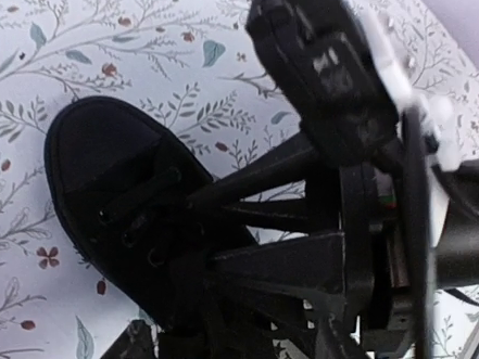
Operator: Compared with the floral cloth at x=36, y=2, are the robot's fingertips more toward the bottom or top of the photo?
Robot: bottom
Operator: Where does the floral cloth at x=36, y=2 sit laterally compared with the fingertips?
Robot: left by 16.7 cm
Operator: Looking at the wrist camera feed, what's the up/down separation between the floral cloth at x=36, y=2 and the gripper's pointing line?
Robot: up by 8.6 cm
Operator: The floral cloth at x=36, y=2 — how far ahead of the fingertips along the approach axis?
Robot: 22.7 cm
